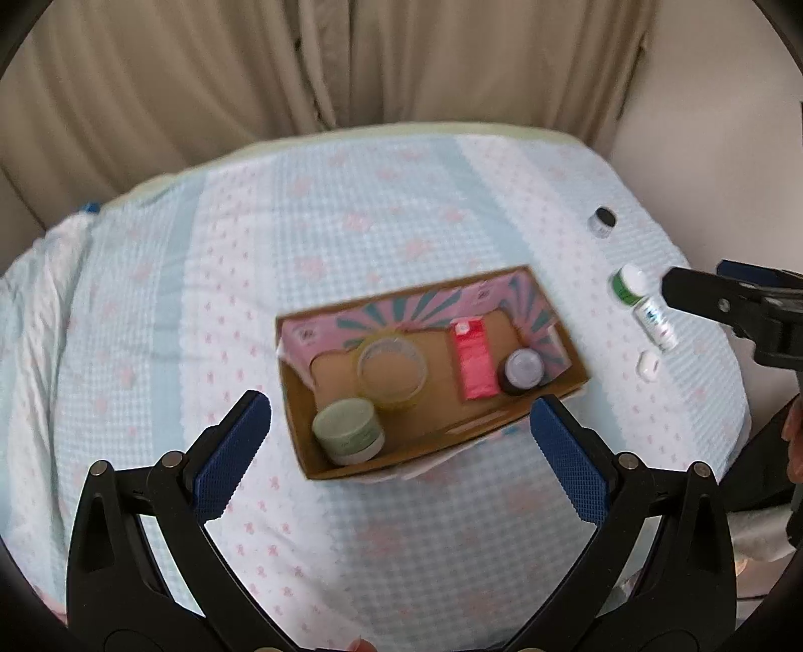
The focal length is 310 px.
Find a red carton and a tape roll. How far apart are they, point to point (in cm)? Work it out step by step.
Red carton: at (472, 366), depth ≈ 37.5 cm
Tape roll: at (392, 370), depth ≈ 39.0 cm
Difference across the image ≈ 10.1 cm
Depth difference = 39.0 − 37.5 = 1.5 cm
Distance = √(difference across the image² + depth difference²) = √(10.1² + 1.5²) = 10.2 cm
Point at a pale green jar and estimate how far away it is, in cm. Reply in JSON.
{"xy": [348, 432], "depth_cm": 30.8}
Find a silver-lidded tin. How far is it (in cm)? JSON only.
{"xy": [525, 369], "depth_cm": 37.3}
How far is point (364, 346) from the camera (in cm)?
39.3
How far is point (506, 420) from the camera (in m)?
0.281
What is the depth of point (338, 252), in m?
0.506
